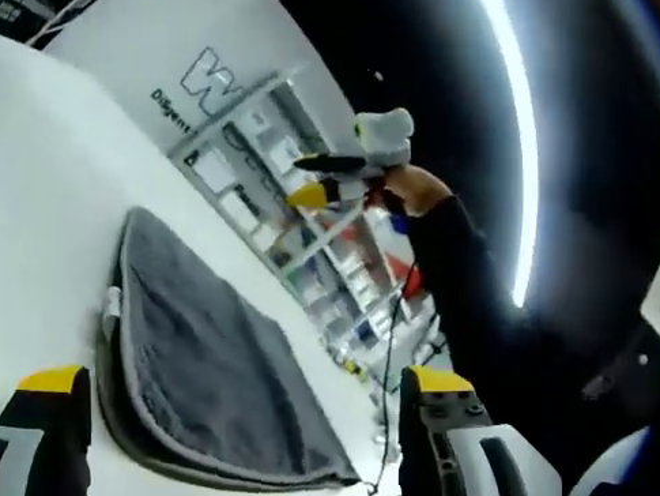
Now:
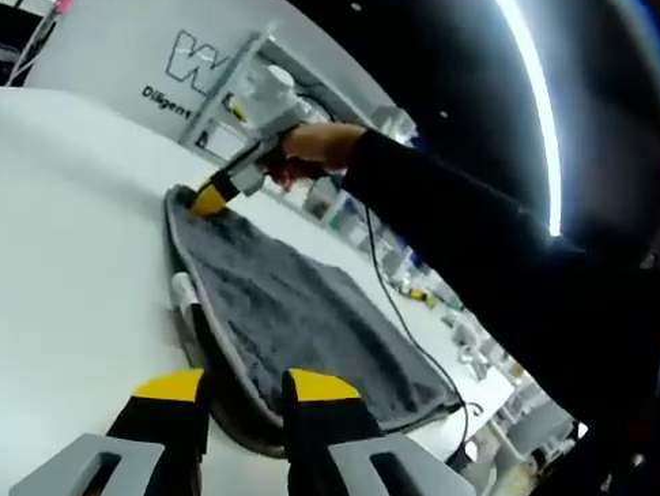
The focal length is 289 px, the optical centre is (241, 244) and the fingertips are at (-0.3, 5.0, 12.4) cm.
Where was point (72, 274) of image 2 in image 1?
[27, 262]
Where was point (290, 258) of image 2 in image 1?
[230, 300]
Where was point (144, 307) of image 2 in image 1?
[80, 311]
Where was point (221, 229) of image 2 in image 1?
[172, 255]
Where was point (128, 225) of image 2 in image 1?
[90, 227]
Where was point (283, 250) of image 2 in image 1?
[226, 291]
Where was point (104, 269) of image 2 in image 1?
[55, 264]
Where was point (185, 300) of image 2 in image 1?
[108, 312]
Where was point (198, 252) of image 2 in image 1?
[141, 272]
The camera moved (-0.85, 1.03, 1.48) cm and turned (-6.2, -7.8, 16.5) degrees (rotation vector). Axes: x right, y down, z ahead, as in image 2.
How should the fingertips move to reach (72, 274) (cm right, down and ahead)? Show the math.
Match in image 1: (27, 262)
Lens distortion: too large to triangulate
Depth ≈ 13.5 cm
Right of the camera ≈ -9.0 cm
Down from the camera ≈ 1.6 cm
From the fingertips = (right, down, depth) - fingertips = (-9.0, 1.6, 13.5) - (-0.3, 5.0, 12.4) = (-8.7, -3.4, 1.1) cm
Would closing now pinch that exact spot? no
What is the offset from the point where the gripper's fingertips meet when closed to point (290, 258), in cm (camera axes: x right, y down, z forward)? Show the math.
Match in image 1: (230, 300)
Lens distortion: small
Corrected for the turn = (230, 300) rotated by (6.2, 7.8, -16.5) degrees = (281, 264)
Parallax in x = 281 - 290 = -9 px, too small to triangulate
Depth ≈ 35.7 cm
Right of the camera = (x - centre x) · depth / focal length = (290 - 241) · 35.7 / 289 = 6.1 cm
Down from the camera = (y - centre y) · depth / focal length = (258 - 244) · 35.7 / 289 = 1.7 cm
From the fingertips = (right, down, depth) - fingertips = (6.1, 1.7, 35.7) - (-0.3, 5.0, 12.4) = (6.4, -3.3, 23.3) cm
Would closing now pinch that exact spot? no
